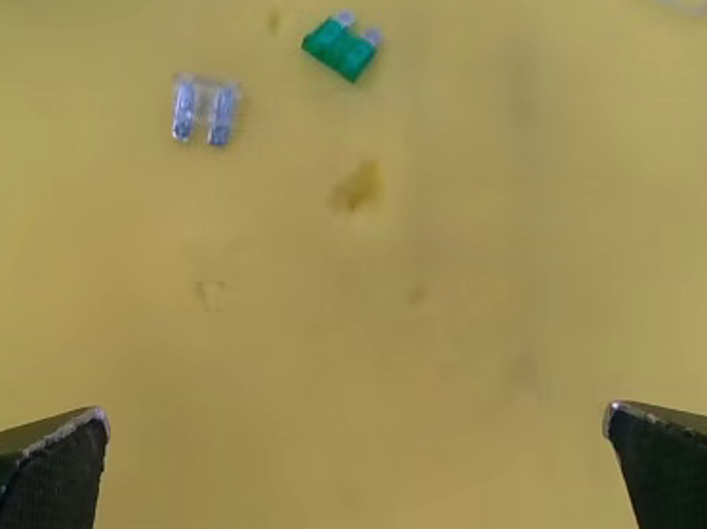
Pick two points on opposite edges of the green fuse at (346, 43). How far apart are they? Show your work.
True size: about 1.7 cm
Endpoints: (321, 27), (370, 60)
Size in pixels = sqrt((370 - 321)^2 + (60 - 27)^2) = 59 px
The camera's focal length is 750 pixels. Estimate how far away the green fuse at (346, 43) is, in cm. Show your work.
Depth = focal length * true size / size in pixels = 750 * 1.7 / 59 = 21.6 cm
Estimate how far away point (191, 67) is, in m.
0.204
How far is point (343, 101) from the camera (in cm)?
20.6
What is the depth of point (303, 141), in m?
0.201
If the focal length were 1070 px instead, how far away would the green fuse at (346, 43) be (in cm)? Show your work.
Depth = focal length * true size / size in pixels = 1070 * 1.7 / 59 = 30.8 cm
